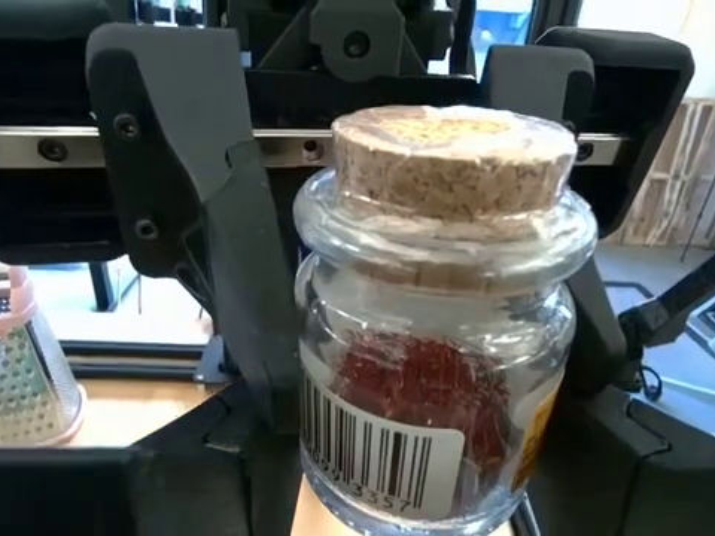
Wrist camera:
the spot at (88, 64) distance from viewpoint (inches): 3.6
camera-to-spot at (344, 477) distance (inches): 2.7
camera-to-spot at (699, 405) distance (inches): 77.2
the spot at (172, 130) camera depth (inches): 3.6
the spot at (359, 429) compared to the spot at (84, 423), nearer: spot at (359, 429)
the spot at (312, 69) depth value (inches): 5.0
